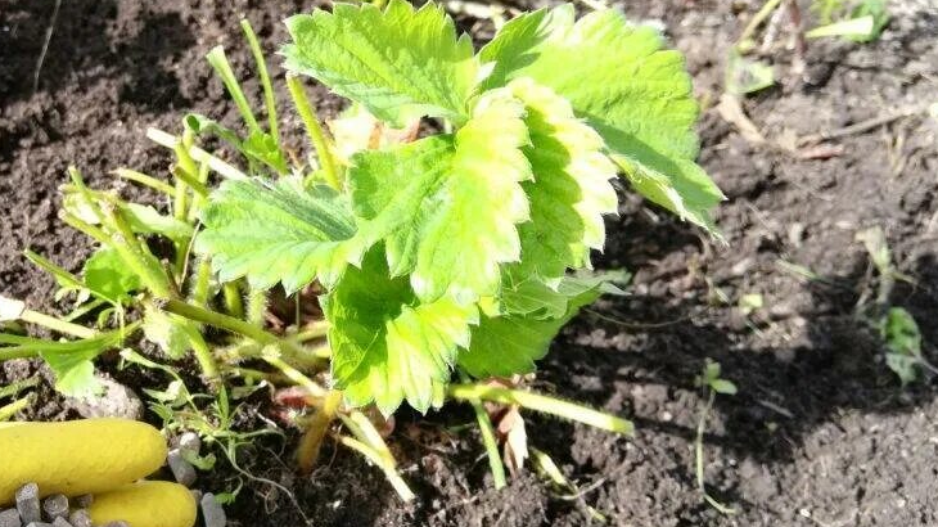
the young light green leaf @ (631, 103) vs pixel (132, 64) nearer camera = the young light green leaf @ (631, 103)
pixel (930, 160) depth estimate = 57.7 cm
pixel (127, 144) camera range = 55.8 cm
